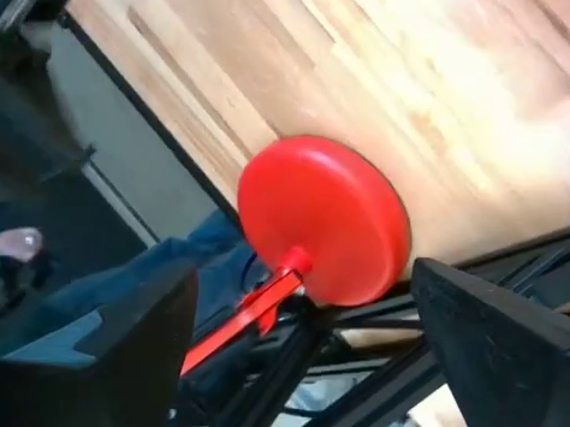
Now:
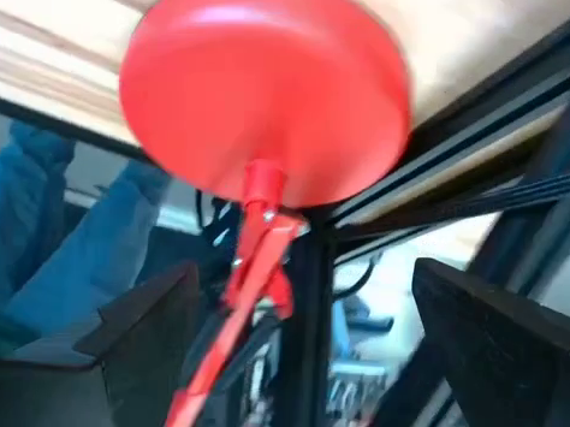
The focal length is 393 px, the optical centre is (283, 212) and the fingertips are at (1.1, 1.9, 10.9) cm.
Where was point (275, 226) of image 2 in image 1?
[287, 277]
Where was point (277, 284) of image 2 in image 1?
[269, 316]
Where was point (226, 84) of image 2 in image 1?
[303, 192]
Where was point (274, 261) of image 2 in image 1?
[276, 298]
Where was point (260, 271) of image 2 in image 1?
[264, 302]
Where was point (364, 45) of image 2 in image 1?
[389, 212]
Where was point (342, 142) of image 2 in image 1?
[353, 264]
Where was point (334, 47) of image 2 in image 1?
[370, 205]
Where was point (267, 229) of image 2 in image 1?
[281, 278]
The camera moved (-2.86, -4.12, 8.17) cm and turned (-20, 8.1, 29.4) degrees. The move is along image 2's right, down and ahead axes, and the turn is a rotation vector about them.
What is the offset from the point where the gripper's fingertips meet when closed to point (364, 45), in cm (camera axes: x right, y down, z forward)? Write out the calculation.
Match in image 1: (389, 212)
Lens distortion: small
Without the rotation = (389, 212) rotated by (20, -8.1, -29.4) degrees = (289, 34)
Parallax in x = 289 − 364 = -75 px
Pixels from centre = 289 − 283 = 6 px
Depth = (focal length × move right − pixels from centre × move ahead) / parallax = (393 × (-2.86) − 6 × 8.17) / (-75) = (-1123.98 − 49.02) / (-75) = -1173 / (-75) = 15.6 cm
Right of the camera = (x − centre x) × depth / focal length = (364 − 283) × 15.6 / 393 = 3.2 cm
Down from the camera = (y − centre y) × depth / focal length = (45 − 212) × 15.6 / 393 = -6.6 cm
From the fingertips = (right, down, depth) − fingertips = (3.2, -6.6, 15.6) − (1.1, 1.9, 10.9) = (2.1, -8.5, 4.7) cm
Would the fingertips close on that exact spot? no
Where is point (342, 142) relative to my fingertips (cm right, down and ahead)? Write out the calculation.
Match in image 1: (353, 264)
Lens distortion: small
Without the rotation = (353, 264) rotated by (20, -8.1, -29.4) degrees = (281, 103)
Parallax in x = 281 − 342 = -61 px
Pixels from centre = 281 − 283 = -2 px
Depth = (focal length × move right − pixels from centre × move ahead) / parallax = (393 × (-2.86) − (-2) × 8.17) / (-61) = (-1123.98 − (-16.34)) / (-61) = -1107.64 / (-61) = 18.2 cm
Right of the camera = (x − centre x) × depth / focal length = (342 − 283) × 18.2 / 393 = 2.7 cm
Down from the camera = (y − centre y) × depth / focal length = (142 − 212) × 18.2 / 393 = -3.2 cm
From the fingertips = (right, down, depth) − fingertips = (2.7, -3.2, 18.2) − (1.1, 1.9, 10.9) = (1.6, -5.1, 7.3) cm
Would the fingertips close on that exact spot? no
